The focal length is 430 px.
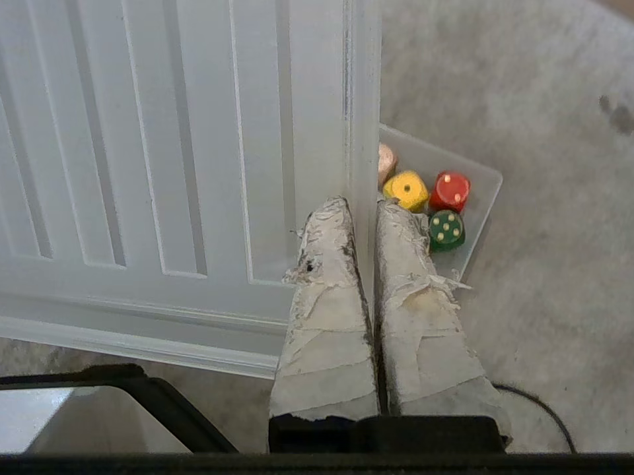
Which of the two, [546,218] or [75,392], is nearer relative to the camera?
[75,392]

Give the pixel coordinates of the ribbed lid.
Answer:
(132,152)

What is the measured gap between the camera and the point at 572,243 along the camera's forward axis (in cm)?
61.1

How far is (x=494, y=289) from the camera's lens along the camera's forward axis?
611 mm

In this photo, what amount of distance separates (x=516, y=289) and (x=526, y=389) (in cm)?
13.9

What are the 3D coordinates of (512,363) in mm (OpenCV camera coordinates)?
(273, 176, 587)

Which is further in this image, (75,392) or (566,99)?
(566,99)

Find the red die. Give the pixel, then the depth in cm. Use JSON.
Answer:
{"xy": [450, 190], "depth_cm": 59.4}

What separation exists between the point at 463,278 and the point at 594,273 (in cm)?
18.6

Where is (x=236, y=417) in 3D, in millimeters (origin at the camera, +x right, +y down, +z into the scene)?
(-116, 257, 606)

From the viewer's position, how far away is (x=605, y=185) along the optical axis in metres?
0.623

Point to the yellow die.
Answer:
(407, 190)

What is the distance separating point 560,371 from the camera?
0.578m

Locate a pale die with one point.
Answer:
(386, 163)

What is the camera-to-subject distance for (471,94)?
68.0 centimetres

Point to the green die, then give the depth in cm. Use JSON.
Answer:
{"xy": [446, 229], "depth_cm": 58.3}

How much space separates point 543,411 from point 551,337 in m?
0.102

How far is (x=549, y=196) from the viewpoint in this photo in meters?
0.627

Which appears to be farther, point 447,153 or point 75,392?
point 447,153

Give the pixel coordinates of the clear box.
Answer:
(482, 191)

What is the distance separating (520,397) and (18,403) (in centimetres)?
58.6

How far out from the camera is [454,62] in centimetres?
69.6

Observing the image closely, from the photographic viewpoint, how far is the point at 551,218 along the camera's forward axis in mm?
621
